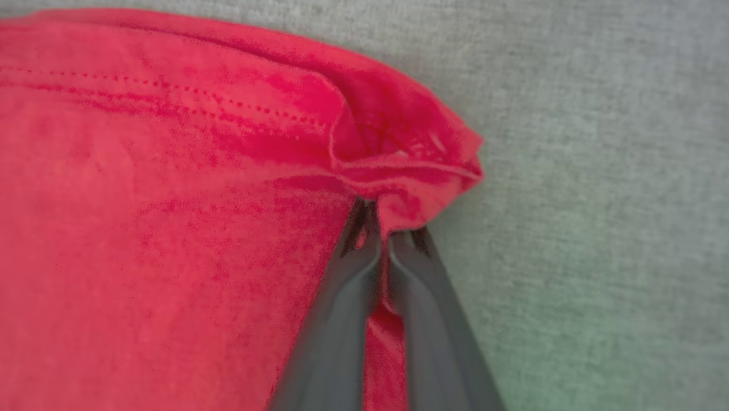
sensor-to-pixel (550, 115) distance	9.7 centimetres
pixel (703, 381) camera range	9.5 centimetres
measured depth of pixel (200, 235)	11.3 centimetres
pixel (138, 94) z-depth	11.1 centimetres
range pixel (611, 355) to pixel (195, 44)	14.0 centimetres
